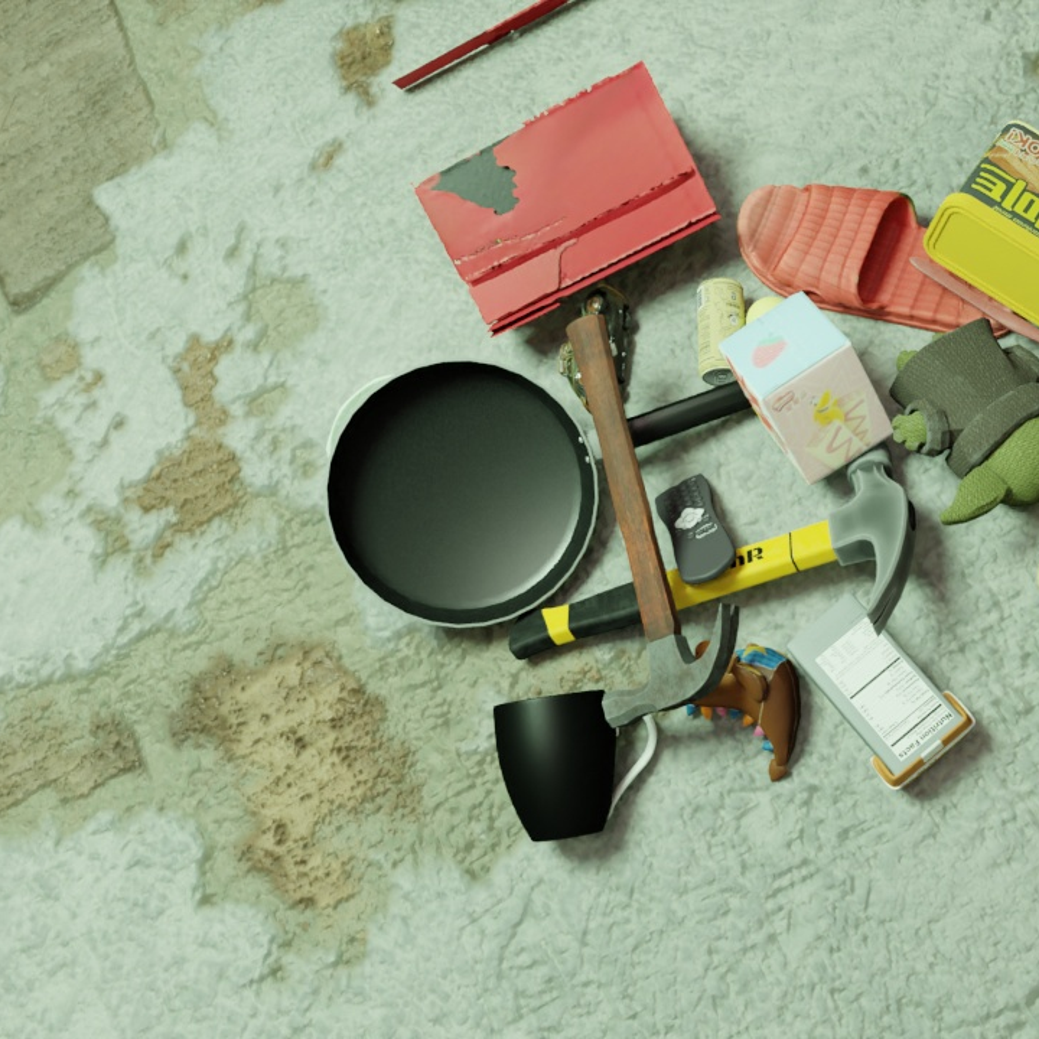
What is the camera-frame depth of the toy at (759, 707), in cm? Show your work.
Opposite edges: (696, 699), (789, 773)
True size parallel to the image plane ~ 8.7 cm
Size in pixels = sqrt((789 - 696)**2 + (773 - 699)**2) = 119 px
Focal length ~ 1320 px
Distance from the camera = focal length * true size / size in pixels = 1320 * 8.7 / 119 = 96.5 cm
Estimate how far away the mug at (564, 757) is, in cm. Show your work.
Opposite edges: (495, 751), (655, 751)
True size parallel to the image plane ~ 11.6 cm
Size in pixels = 655 - 495 = 160 px
Distance from the camera = focal length * true size / size in pixels = 1320 * 11.6 / 160 = 95.7 cm
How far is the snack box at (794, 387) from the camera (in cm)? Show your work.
Opposite edges: (760, 315), (853, 461)
True size parallel to the image plane ~ 12.9 cm
Size in pixels = sqrt((853 - 760)**2 + (461 - 315)**2) = 173 px
Distance from the camera = focal length * true size / size in pixels = 1320 * 12.9 / 173 = 98.4 cm
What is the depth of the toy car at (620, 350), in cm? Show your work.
Opposite edges: (596, 285), (583, 405)
True size parallel to the image plane ~ 9.8 cm
Size in pixels = sqrt((596 - 583)**2 + (405 - 285)**2) = 121 px
Distance from the camera = focal length * true size / size in pixels = 1320 * 9.8 / 121 = 106.9 cm
